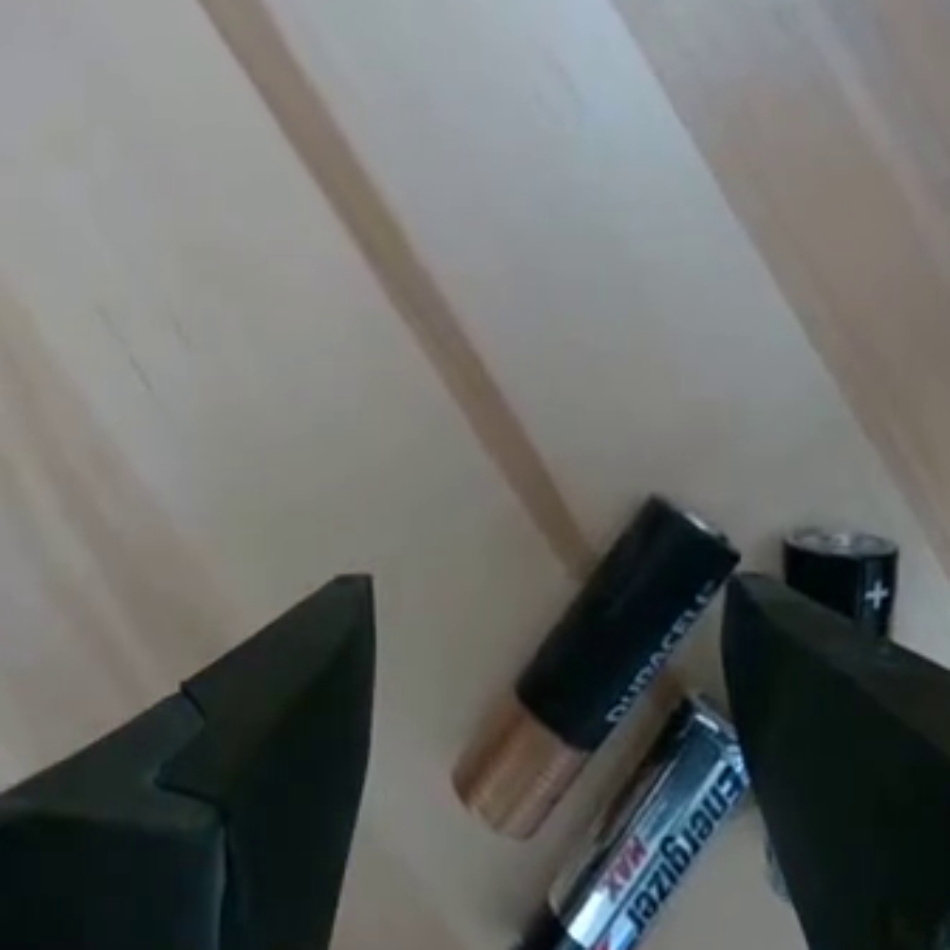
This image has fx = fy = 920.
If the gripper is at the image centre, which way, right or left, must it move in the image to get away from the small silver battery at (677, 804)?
left

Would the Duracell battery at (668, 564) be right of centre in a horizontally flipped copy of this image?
no

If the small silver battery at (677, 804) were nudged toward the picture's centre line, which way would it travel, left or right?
left

